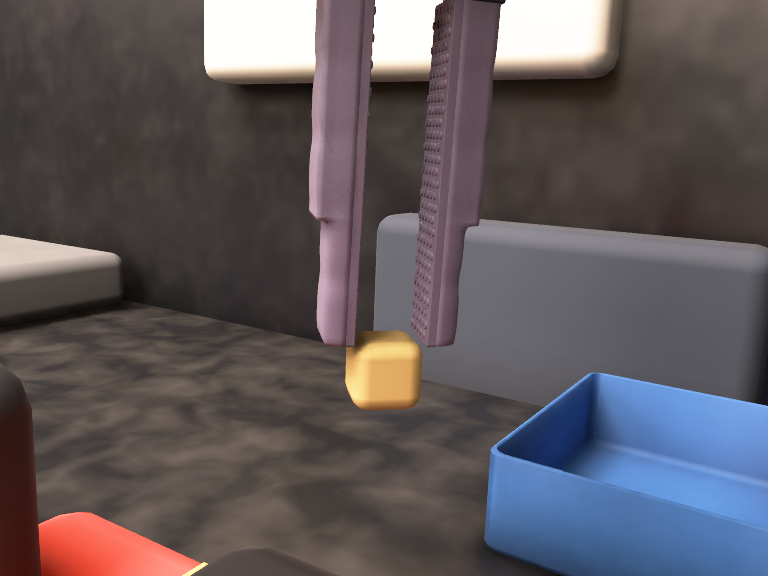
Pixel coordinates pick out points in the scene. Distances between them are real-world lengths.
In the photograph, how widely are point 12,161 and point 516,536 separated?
84.6 centimetres

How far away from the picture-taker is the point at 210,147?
73.7 cm

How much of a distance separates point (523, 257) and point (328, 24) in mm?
334

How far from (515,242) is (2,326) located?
19.97 inches

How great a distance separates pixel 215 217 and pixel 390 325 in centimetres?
25.3

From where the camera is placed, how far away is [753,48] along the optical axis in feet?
1.54

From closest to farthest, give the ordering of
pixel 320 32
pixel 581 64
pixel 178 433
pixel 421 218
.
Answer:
1. pixel 320 32
2. pixel 421 218
3. pixel 178 433
4. pixel 581 64

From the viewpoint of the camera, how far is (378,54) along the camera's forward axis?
573 millimetres

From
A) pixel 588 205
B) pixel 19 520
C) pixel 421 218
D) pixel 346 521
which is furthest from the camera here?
pixel 588 205

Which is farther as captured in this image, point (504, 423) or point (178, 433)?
point (504, 423)

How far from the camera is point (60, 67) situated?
845 mm

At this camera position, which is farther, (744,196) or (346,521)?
(744,196)

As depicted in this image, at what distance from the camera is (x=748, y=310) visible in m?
0.46

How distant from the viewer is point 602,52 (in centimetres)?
49.0

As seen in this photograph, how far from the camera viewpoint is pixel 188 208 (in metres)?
0.77

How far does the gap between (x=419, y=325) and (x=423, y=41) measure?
347 millimetres

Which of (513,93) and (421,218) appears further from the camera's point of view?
(513,93)

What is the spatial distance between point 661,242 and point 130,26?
59.7 centimetres

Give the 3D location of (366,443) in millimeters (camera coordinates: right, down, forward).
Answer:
(-11, 100, 461)

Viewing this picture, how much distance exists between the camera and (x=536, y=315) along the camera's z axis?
0.53 meters

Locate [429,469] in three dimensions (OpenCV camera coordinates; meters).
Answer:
(0.027, 0.108, 0.427)

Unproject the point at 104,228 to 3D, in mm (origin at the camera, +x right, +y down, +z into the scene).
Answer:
(-328, -70, 844)

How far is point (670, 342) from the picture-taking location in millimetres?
486
